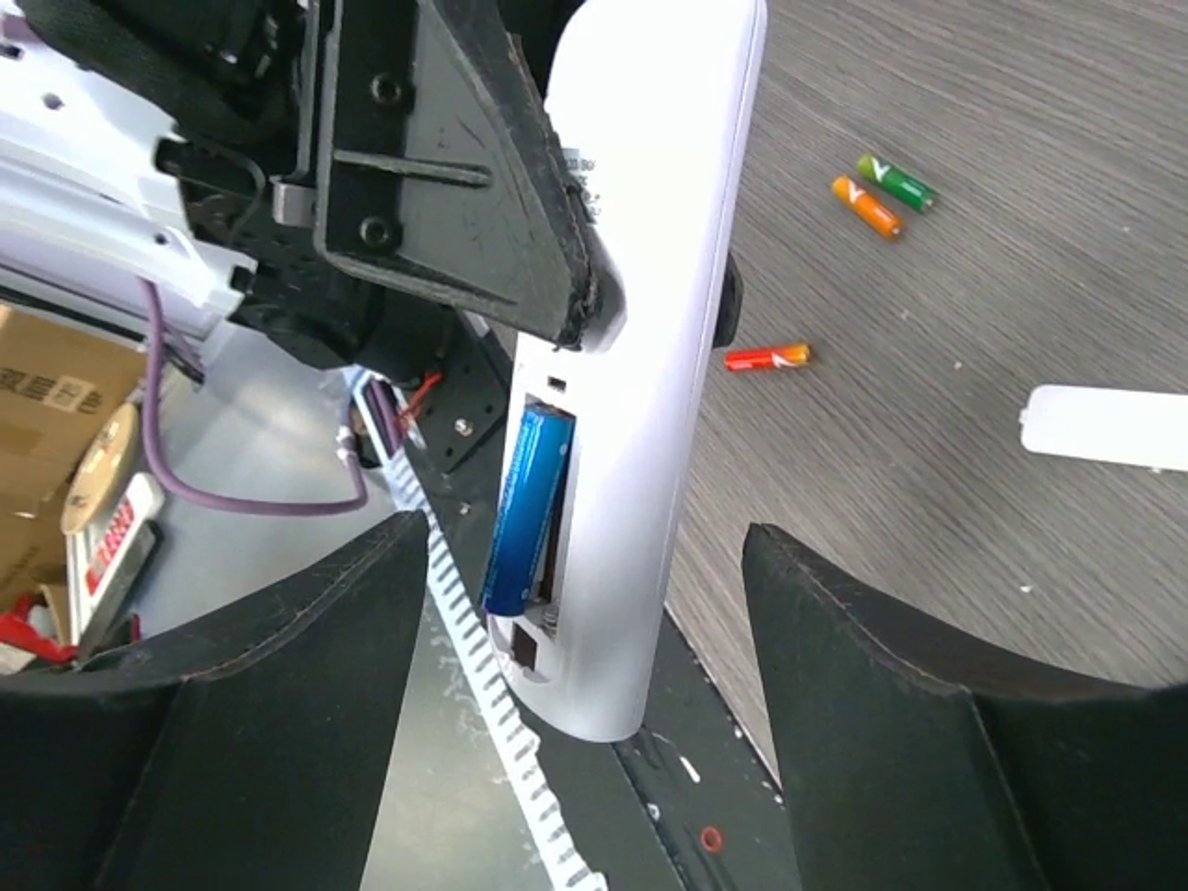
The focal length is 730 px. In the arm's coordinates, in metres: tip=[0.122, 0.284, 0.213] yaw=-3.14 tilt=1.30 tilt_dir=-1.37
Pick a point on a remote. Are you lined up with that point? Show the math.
Remote: at (659, 316)
Spot straight below the gripper: (583, 532)
Gap right in the picture ≈ 0.035 m
Gap up in the picture ≈ 0.026 m
Picture right, in the arm's axes = (cos(yaw), sin(yaw)) = (cos(-3.14), sin(-3.14)) = (-1.000, -0.002)
Picture up, in the arm's axes = (-sin(yaw), cos(yaw)) = (0.002, -1.000)
Move = gap right × picture right + gap up × picture up = 0.035 × (-1.000, -0.002) + 0.026 × (0.002, -1.000) = (-0.035, -0.026) m
Goal = tip + move = (0.122, 0.284) + (-0.035, -0.026) = (0.087, 0.258) m
Distance to move = √((-0.035)² + (-0.026)²) = 0.044 m
Lined up (within 0.02 m)? 0.044 ≥ 0.02, so no
